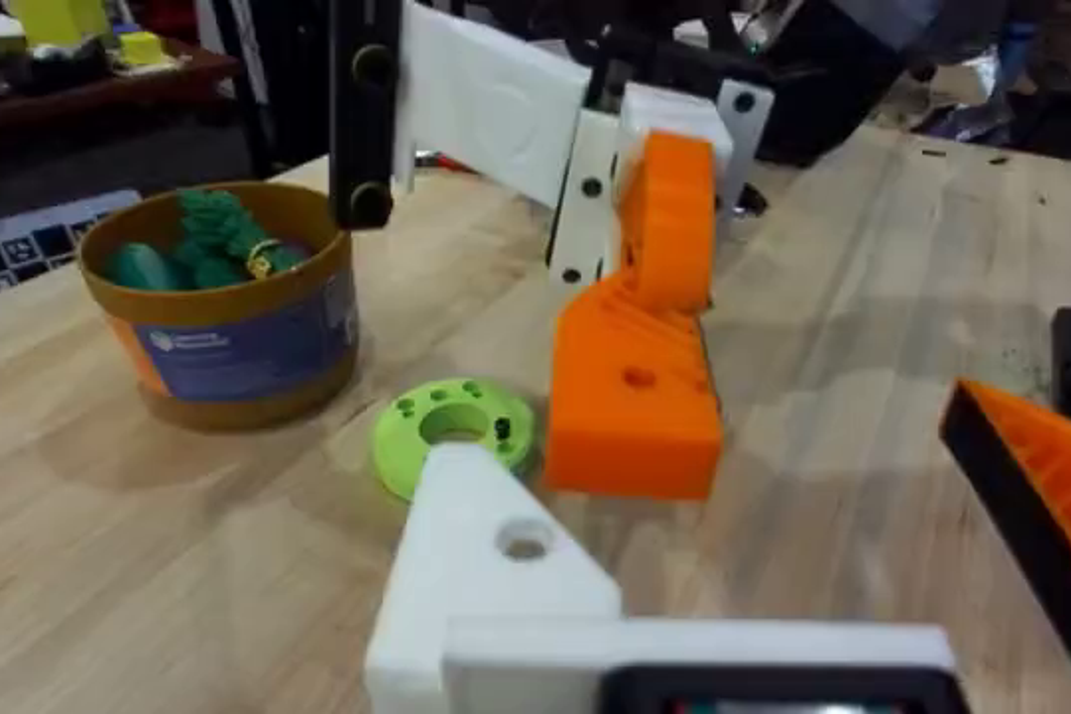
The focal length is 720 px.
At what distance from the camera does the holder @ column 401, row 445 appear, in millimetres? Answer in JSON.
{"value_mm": 382}
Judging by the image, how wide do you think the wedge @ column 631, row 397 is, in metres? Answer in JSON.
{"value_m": 0.038}
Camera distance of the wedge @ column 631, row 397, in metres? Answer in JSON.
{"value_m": 0.160}
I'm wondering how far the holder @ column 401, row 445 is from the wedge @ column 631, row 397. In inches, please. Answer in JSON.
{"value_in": 10.0}
